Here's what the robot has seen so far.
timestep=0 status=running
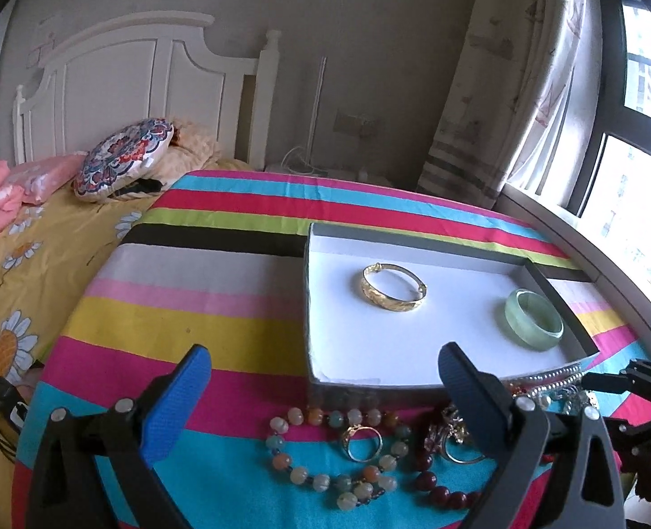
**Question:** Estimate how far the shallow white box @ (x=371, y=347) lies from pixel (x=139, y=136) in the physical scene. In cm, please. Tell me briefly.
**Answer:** Around 84.8 cm, point to point.

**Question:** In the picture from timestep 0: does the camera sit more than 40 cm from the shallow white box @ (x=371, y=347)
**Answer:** No.

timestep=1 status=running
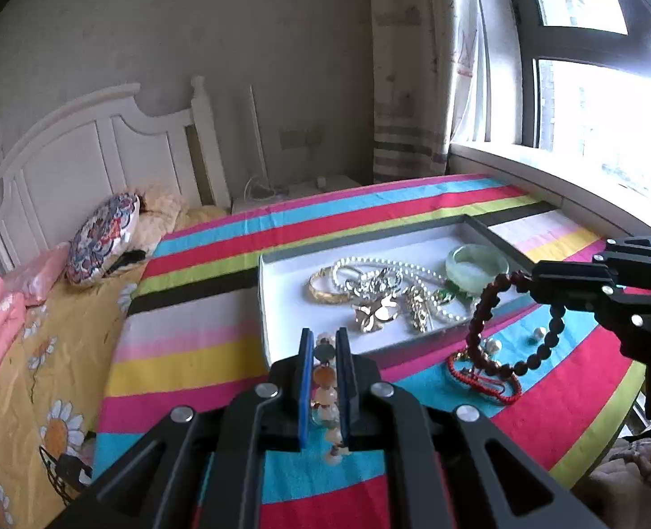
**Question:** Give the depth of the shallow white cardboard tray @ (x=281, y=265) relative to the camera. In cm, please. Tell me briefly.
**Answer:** 32.9 cm, roughly.

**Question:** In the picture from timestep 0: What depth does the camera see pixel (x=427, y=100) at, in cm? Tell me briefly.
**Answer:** About 97.5 cm from the camera.

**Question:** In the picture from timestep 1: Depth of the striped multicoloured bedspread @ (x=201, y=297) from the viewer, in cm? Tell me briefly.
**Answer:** Its depth is about 31.7 cm.

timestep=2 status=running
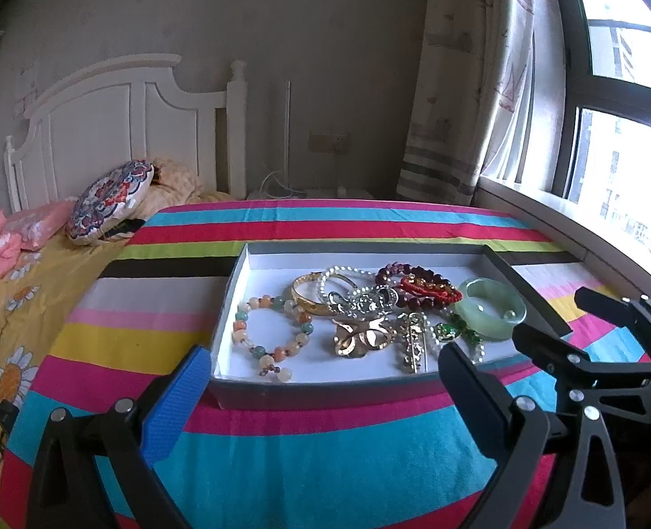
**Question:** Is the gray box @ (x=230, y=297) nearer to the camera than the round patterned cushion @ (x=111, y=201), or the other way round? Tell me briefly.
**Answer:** The gray box is nearer.

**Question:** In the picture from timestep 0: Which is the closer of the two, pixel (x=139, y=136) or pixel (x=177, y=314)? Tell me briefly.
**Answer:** Pixel (x=177, y=314) sits closer.

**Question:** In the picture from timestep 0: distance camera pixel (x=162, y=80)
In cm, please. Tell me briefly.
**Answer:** 77.0 cm.

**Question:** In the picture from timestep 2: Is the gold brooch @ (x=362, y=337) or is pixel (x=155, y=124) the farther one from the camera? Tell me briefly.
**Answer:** Farther: pixel (x=155, y=124)

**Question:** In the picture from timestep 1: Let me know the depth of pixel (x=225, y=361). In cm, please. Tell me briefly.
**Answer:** 23.2 cm.

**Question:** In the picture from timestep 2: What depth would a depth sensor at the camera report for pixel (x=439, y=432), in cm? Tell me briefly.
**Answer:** Roughly 13.8 cm from the viewpoint.

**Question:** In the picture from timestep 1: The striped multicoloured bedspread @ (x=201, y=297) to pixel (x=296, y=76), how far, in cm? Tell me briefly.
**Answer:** roughly 102.8 cm

